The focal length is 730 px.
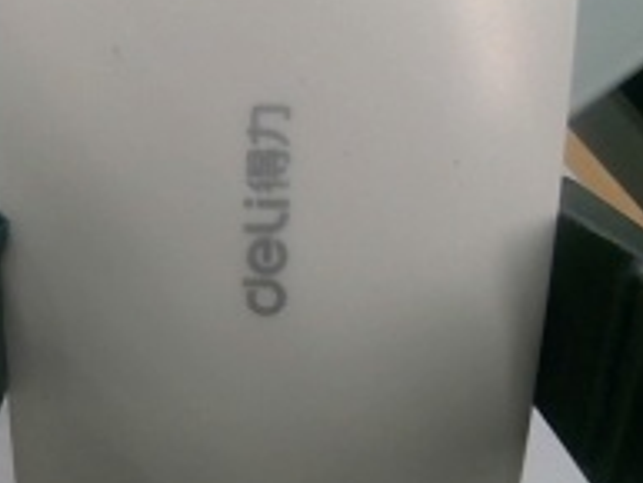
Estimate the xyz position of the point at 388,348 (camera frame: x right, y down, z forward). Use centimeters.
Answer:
(0.7, 1.2, 8.4)

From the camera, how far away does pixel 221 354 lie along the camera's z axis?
82mm

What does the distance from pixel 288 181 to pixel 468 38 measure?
0.078 feet

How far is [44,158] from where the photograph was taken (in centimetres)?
7.6

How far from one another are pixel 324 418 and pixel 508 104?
0.131 feet

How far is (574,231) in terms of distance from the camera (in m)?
0.087

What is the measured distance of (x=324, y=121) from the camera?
0.077m

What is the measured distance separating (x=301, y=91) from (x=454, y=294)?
0.028 metres

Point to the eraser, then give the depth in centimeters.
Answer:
(274,121), 7.6 centimeters

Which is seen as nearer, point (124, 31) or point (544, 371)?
point (124, 31)

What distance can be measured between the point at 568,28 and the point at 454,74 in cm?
1.4

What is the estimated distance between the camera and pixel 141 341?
82 millimetres

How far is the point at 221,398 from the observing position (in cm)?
8.4

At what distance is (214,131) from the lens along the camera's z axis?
76 millimetres

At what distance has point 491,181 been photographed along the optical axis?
0.270 ft

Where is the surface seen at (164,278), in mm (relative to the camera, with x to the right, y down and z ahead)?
(-17, 4, 80)
